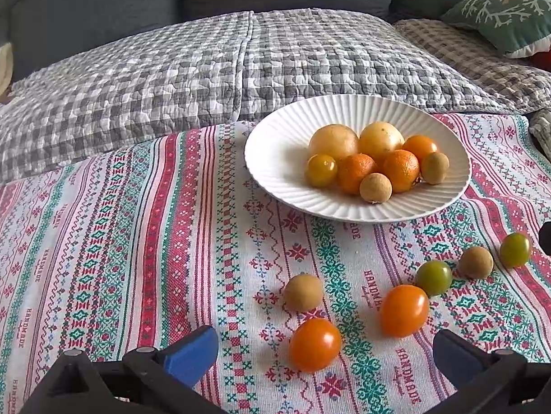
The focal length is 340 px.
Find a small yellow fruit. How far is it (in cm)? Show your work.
Location: (377, 188)
Edge pixels: (359, 188), (391, 188)
Size in pixels = 391 - 359 = 32 px
True size ≈ 2.6 cm
Distance from the camera = focal length · true size / size in pixels = 340 · 2.6 / 32 = 27.6 cm
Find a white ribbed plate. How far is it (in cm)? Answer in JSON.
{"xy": [276, 148], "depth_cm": 32.1}
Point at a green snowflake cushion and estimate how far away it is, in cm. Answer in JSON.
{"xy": [525, 19], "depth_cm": 41.1}
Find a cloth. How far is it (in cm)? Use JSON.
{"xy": [116, 251], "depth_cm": 26.3}
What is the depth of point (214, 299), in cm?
23.3
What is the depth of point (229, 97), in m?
0.37
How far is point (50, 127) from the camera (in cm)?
33.4
